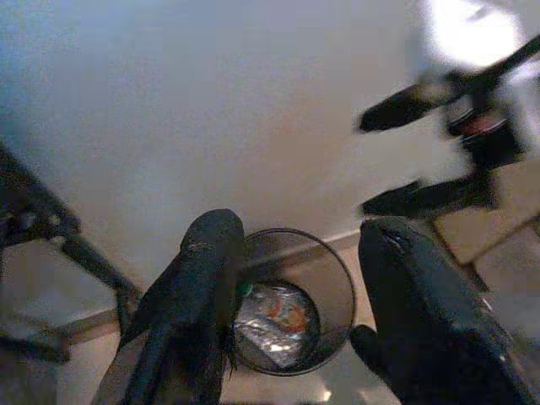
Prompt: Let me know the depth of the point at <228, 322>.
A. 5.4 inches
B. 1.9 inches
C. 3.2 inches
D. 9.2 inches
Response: C

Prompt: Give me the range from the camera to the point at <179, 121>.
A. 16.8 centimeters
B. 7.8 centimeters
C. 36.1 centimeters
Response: C

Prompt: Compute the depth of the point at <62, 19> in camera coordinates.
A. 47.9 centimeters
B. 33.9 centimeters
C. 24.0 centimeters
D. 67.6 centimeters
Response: C

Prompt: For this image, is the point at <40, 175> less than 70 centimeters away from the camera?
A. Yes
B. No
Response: A

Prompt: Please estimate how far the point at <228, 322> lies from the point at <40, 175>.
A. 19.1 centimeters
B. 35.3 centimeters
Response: B

